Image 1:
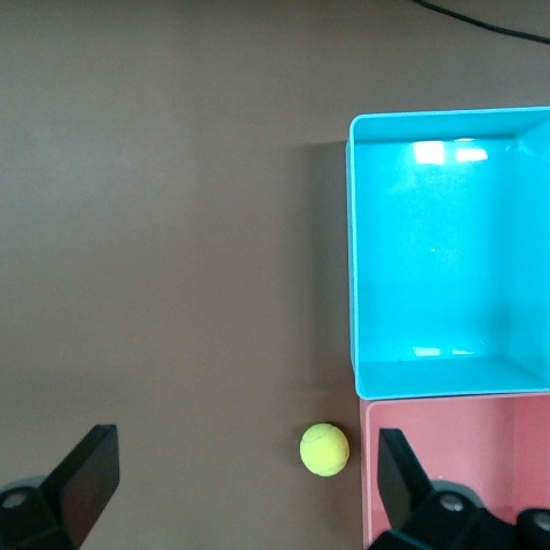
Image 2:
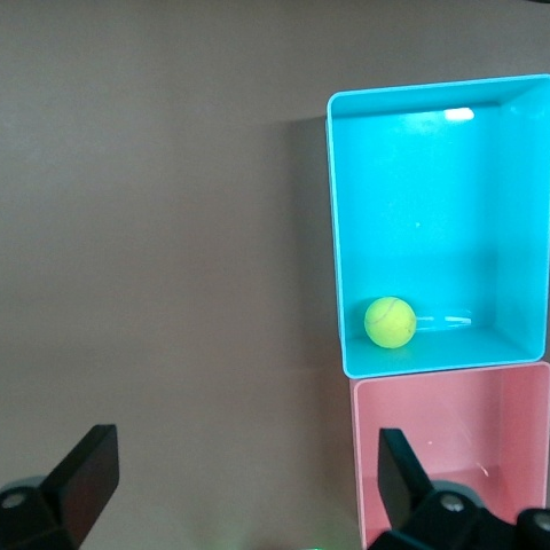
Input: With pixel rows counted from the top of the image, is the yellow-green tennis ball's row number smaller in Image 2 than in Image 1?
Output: yes
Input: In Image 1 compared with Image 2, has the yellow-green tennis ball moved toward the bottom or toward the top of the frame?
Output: toward the bottom
